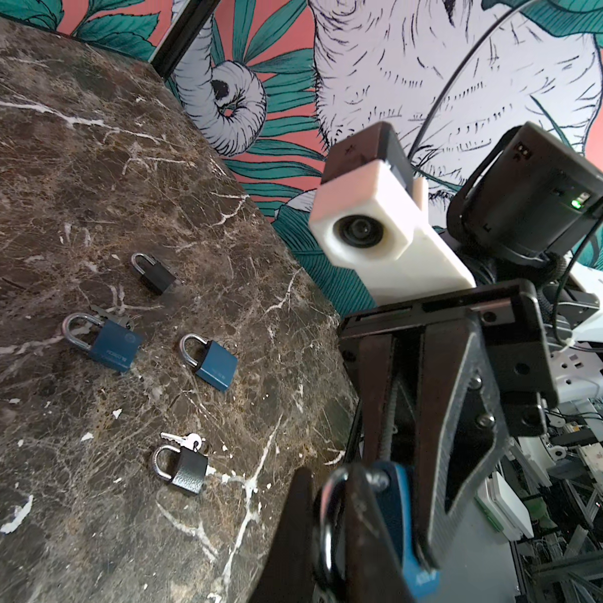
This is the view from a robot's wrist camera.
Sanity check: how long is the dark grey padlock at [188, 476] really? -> It measures roughly 0.050 m.
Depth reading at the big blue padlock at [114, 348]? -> I'd say 0.307 m.
